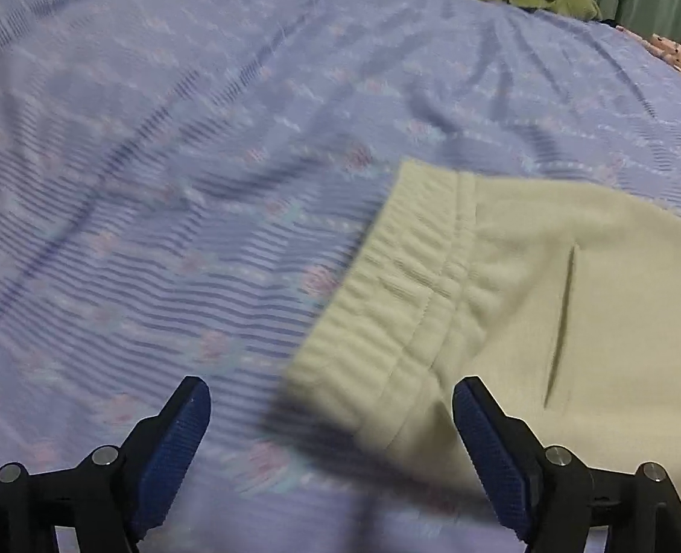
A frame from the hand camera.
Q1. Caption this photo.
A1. Gripper reaching for clothing on a bed

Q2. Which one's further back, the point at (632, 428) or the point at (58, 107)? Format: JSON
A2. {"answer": "point at (58, 107)"}

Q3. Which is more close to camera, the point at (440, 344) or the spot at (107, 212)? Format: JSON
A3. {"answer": "point at (440, 344)"}

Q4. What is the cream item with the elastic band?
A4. It looks like a folded garment, probably a pair of pants.

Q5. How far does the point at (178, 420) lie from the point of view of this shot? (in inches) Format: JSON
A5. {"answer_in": 3.3}

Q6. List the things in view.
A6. cream garment, floral striped bedspread, black gripper fingers, green cloth, patterned peach cloth

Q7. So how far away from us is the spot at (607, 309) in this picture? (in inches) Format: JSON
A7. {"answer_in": 6.8}

